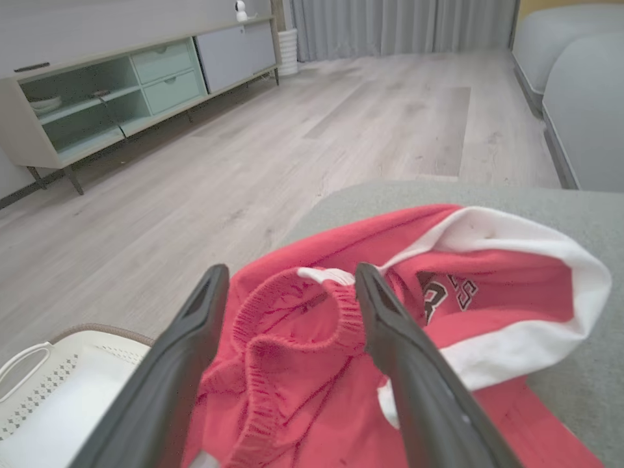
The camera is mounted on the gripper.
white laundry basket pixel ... (49, 390)
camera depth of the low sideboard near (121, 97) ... 1.57 m.
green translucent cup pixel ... No green translucent cup in view.
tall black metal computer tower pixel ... Not in the image.
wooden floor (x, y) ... (263, 163)
